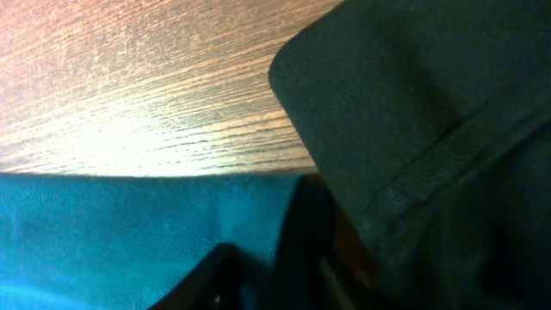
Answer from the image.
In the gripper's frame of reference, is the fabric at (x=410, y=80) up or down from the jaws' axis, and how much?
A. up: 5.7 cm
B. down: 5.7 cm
A
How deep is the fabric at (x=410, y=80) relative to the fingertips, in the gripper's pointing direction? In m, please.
0.009 m
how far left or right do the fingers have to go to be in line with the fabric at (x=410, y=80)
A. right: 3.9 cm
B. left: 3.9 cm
A
